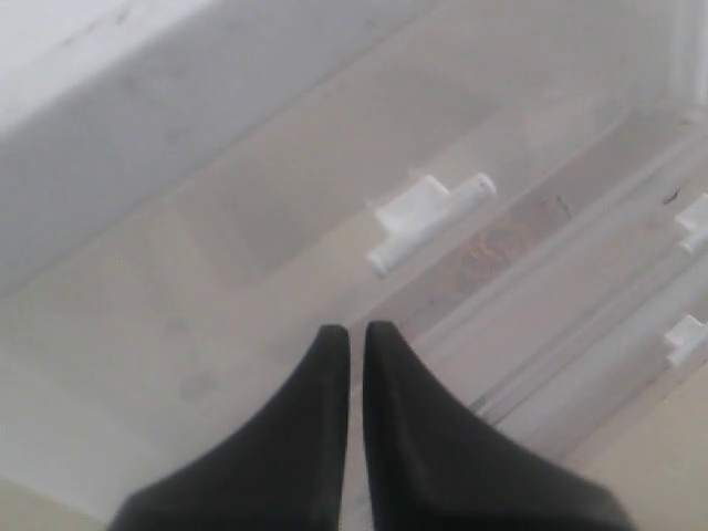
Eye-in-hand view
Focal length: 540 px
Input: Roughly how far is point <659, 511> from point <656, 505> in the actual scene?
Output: 0.1 inches.
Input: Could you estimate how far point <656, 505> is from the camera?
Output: 9.0 inches.
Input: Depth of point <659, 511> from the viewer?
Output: 9.0 inches.
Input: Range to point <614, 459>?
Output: 9.7 inches.
